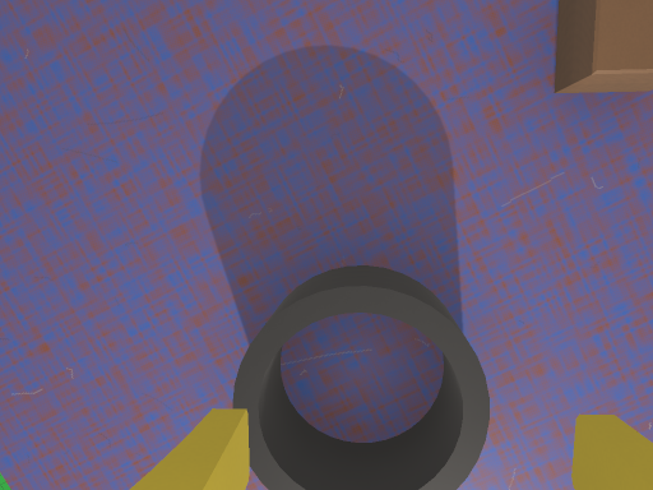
**Lining up with point (232, 47) — what's the left/right and up/down move for the gripper? [centimeters] A rough figure will do.**
Left 6 cm; up 11 cm

**What is the depth gap between the gripper fingertips and the roll of tape located at (351, 467), along the approach direction only? [centimeters] A rough figure will do.**
~11 cm

**how much to move the arm left or right and up or down so it lines up with the cube located at (633, 27)
[centimeters] A rough figure will do.**
Right 8 cm; up 10 cm

**In order to align with the roll of tape located at (351, 467), should the arm translate left or right?**
Left

**need the TCP aimed at the roll of tape located at (351, 467), camera frame up or down?**
Down

